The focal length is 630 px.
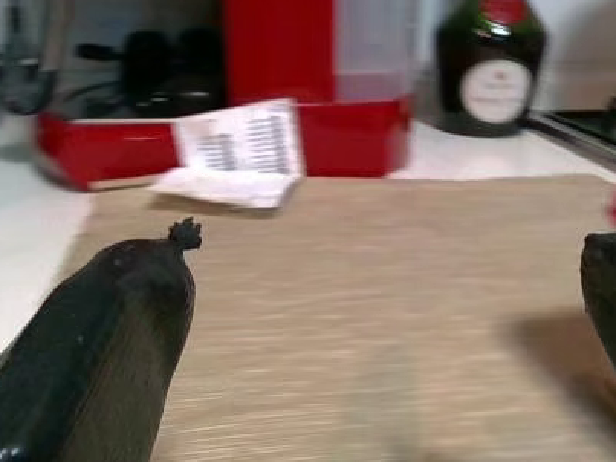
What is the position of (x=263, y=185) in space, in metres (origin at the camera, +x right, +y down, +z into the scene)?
(-0.026, -0.027, 0.374)

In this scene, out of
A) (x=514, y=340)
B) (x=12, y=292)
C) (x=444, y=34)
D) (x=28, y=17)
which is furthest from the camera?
(x=444, y=34)

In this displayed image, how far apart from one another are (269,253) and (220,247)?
1.03 inches

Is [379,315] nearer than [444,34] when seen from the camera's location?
Yes

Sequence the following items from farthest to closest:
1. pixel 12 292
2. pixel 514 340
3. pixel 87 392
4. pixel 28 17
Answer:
1. pixel 28 17
2. pixel 12 292
3. pixel 514 340
4. pixel 87 392

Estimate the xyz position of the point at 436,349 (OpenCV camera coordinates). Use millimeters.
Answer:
(47, 43, 228)

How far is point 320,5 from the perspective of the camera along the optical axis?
36.8 centimetres

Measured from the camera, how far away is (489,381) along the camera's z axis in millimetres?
210

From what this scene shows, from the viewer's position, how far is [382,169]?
41.2cm

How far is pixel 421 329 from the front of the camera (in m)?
0.240

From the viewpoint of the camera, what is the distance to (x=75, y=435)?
0.061 m

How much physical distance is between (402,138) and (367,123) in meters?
0.037

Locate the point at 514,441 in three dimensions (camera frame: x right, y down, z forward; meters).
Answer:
(0.061, 0.062, 0.184)

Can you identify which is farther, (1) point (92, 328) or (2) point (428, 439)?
(2) point (428, 439)

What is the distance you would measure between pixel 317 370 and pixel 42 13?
1.078 ft

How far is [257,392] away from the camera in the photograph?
0.207 m

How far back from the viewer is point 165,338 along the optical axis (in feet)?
0.299

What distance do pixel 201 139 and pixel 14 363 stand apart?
0.328 meters

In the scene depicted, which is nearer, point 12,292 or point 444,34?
point 12,292

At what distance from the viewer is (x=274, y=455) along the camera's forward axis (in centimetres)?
18.1

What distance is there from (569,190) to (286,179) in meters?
0.183

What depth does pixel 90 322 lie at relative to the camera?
70 millimetres
